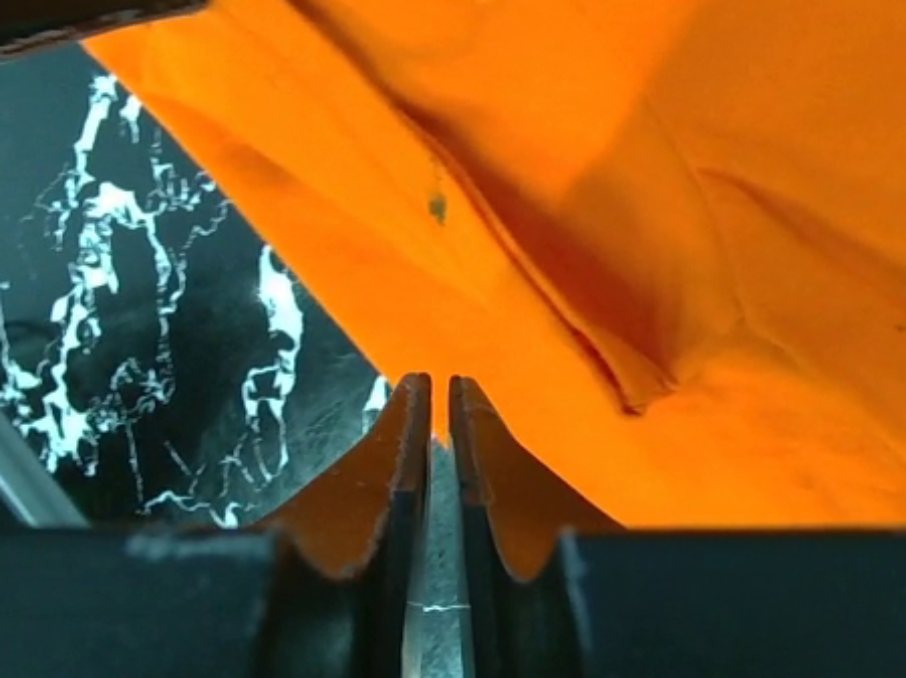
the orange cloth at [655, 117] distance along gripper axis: 47 mm
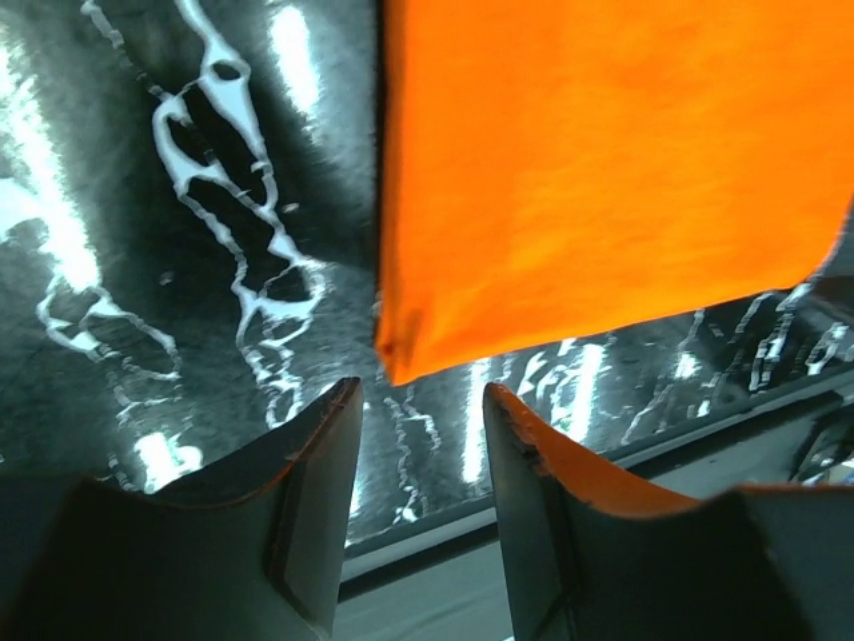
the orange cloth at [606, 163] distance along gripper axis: 73 mm
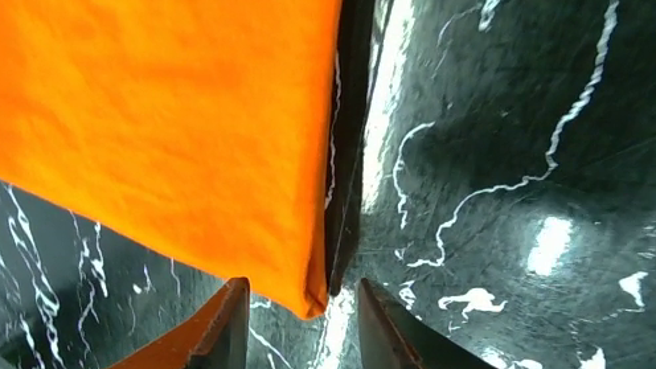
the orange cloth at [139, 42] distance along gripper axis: 90 mm
